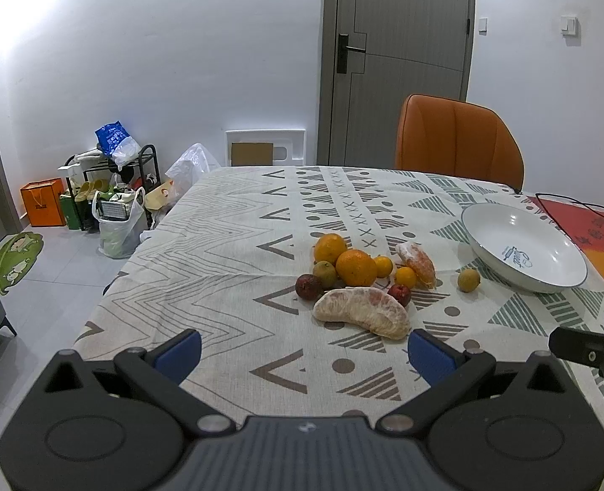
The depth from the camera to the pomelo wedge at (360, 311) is 27.5 cm.
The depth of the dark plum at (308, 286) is 29.6 cm.
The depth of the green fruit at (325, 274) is 30.8 cm.
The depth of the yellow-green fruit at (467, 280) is 30.8 cm.
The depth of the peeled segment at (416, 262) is 31.0 cm.
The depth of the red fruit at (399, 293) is 29.0 cm.
